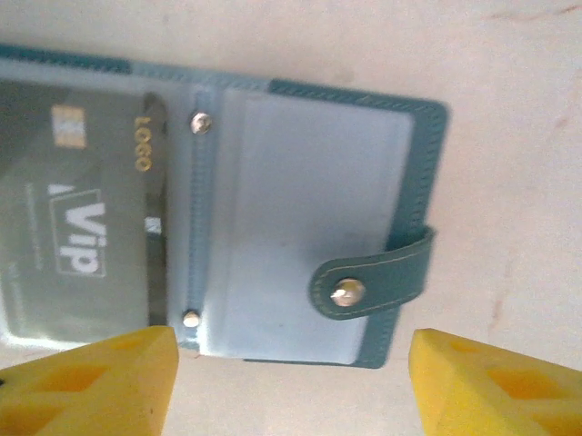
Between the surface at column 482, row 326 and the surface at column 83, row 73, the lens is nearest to the surface at column 83, row 73.
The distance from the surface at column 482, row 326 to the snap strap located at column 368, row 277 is 6.4 centimeters.
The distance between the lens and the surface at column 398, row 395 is 15.9 centimeters.
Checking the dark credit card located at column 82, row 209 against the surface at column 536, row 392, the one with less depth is the surface at column 536, row 392.
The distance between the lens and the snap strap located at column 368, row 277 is 12.3 centimeters.
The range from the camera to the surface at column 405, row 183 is 12.5 centimeters.
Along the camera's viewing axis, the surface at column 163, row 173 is 11.8 centimeters out.
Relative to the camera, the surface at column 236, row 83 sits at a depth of 11.2 centimeters.
